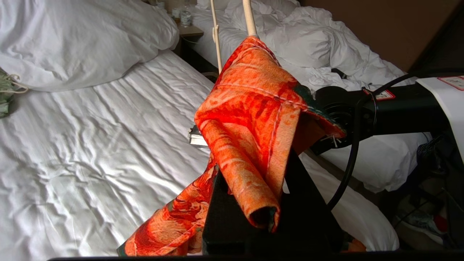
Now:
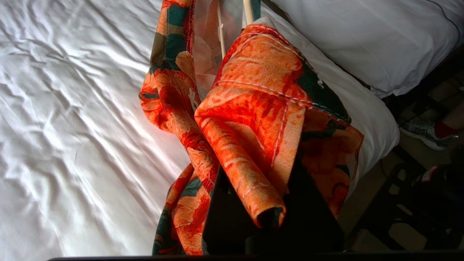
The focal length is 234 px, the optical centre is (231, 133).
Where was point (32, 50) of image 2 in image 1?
[78, 171]
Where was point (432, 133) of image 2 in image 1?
[434, 227]
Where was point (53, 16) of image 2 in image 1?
[98, 142]
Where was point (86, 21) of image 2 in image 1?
[122, 145]
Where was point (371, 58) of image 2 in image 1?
[359, 159]
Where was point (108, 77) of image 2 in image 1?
[138, 193]
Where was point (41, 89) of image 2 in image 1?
[81, 207]
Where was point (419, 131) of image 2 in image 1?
[420, 224]
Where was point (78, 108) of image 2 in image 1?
[111, 225]
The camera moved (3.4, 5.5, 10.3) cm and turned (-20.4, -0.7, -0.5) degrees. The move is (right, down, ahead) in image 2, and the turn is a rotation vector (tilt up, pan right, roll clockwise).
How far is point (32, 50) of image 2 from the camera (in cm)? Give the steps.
In image 1: (78, 171)
Lens distortion: small
With the camera's turn undone = (78, 171) rotated by (20.4, 0.7, 0.5) degrees = (81, 85)
Parallax in x = 81 - 32 = 49 px
Pixels from centre = 81 - 231 = -150 px
Depth = (focal length × move right - pixels from centre × move ahead) / parallax = (234 × 3.4 - (-150) × 10.3) / 49 = (795.6 - (-1545)) / 49 = 2340.6 / 49 = 47.8 cm
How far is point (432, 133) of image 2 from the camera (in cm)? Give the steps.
In image 1: (434, 227)
Lens distortion: small
With the camera's turn undone = (434, 227) rotated by (20.4, 0.7, 0.5) degrees = (423, 141)
Parallax in x = 423 - 432 = -9 px, too small to triangulate
Estimated depth ≈ 124.3 cm
